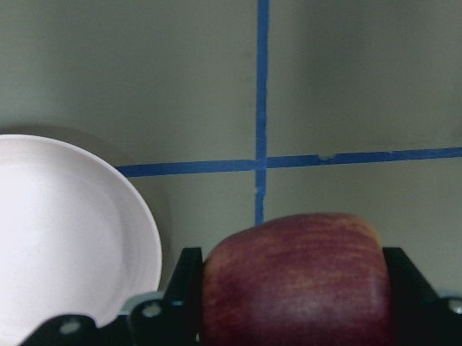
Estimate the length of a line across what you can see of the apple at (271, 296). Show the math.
Real size ≈ 6.3 cm
Edge pixels: (202, 296), (390, 296)
Size in the image = 390 − 202 = 188 px
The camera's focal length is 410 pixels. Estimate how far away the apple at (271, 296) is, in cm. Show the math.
Depth = focal length × real size / size in the image = 410 × 6.3 / 188 = 13.7 cm
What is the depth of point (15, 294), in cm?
31.7
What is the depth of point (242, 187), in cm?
35.2
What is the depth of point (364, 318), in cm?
13.0
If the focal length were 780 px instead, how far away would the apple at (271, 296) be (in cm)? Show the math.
Depth = focal length × real size / size in the image = 780 × 6.3 / 188 = 26.1 cm
